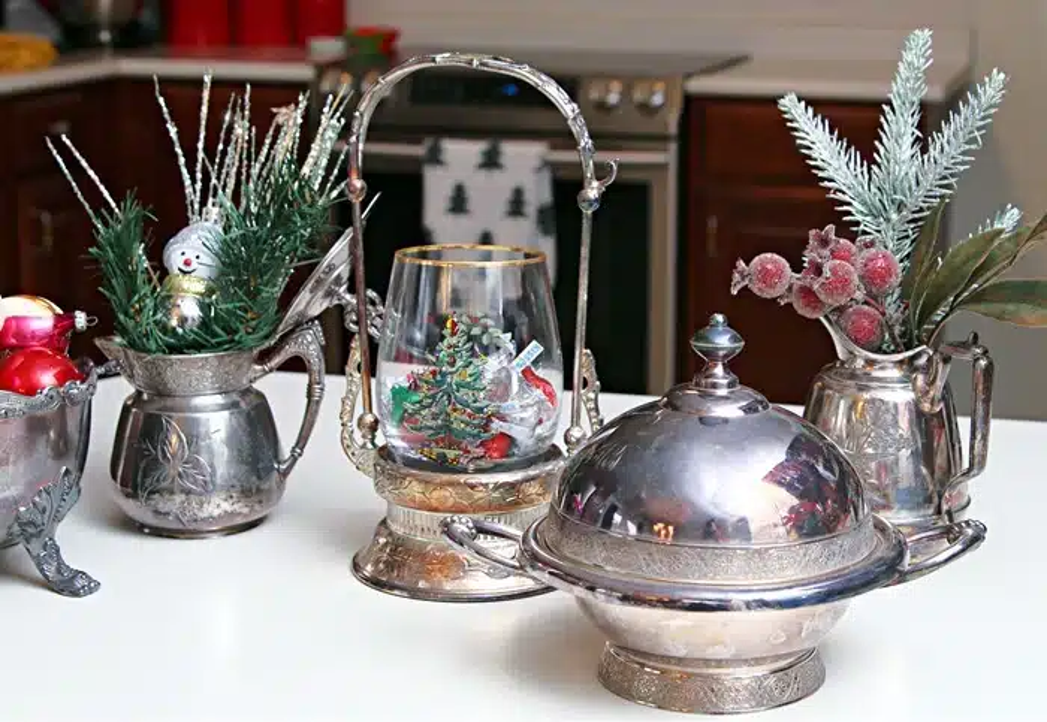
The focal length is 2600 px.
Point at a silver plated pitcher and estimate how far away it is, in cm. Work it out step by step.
Pixel: (207, 435)
Edges: (126, 513), (317, 328)
Apparent size = sqrt((317 - 126)^2 + (513 - 328)^2) = 266 px
Real size: about 14.8 cm
Distance from the camera = focal length * real size / apparent size = 2600 * 14.8 / 266 = 144.7 cm
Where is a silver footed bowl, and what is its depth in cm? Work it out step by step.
Pixel: (712, 544)
Edges: (447, 531), (977, 544)
Apparent size = sqrt((977 - 447)^2 + (544 - 531)^2) = 530 px
Real size: about 24.6 cm
Distance from the camera = focal length * real size / apparent size = 2600 * 24.6 / 530 = 120.7 cm
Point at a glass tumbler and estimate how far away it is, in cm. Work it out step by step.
Pixel: (470, 356)
Edges: (467, 470), (470, 245)
Apparent size = sqrt((470 - 467)^2 + (470 - 245)^2) = 225 px
Real size: about 11.9 cm
Distance from the camera = focal length * real size / apparent size = 2600 * 11.9 / 225 = 137.5 cm
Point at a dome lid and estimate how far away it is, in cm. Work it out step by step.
Pixel: (708, 473)
Edges: (561, 479), (851, 467)
Apparent size = sqrt((851 - 561)^2 + (479 - 467)^2) = 290 px
Real size: about 13.5 cm
Distance from the camera = focal length * real size / apparent size = 2600 * 13.5 / 290 = 121.0 cm
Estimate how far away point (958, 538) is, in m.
1.256
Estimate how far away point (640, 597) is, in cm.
118.7
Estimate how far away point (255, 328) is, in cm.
145.8
